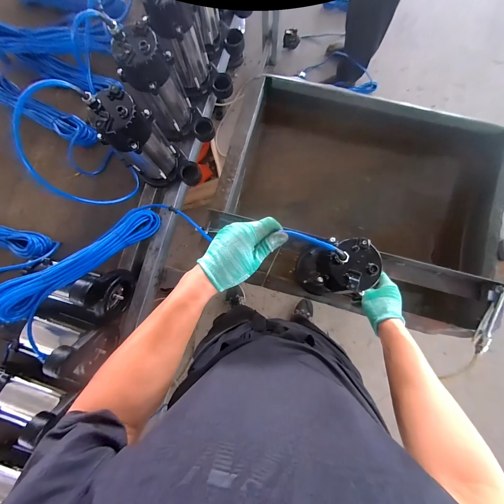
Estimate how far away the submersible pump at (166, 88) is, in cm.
53.6
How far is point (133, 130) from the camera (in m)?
0.466
